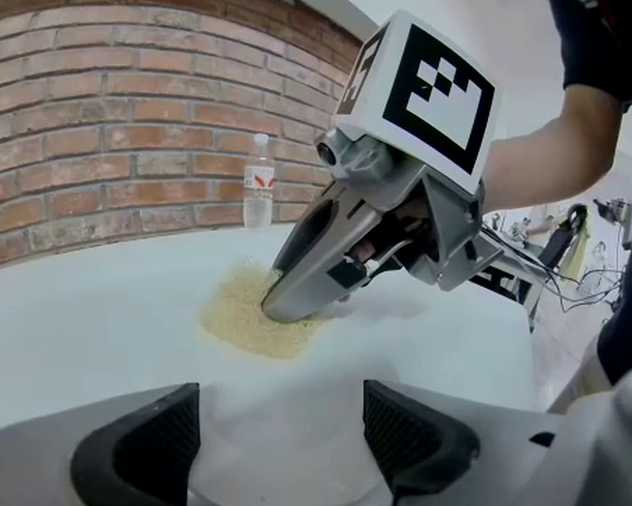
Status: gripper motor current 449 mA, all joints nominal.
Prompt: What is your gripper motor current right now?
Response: My gripper motor current is 449 mA.

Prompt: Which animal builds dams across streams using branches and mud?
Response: The beaver

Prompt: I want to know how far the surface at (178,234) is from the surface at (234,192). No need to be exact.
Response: 7 in

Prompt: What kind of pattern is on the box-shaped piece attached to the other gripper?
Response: A black and white square marker pattern

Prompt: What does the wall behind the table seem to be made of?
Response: Reddish-brown bricks

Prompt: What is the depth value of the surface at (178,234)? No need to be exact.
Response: 17 in

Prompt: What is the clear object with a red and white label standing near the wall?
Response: It is a plastic bottle.

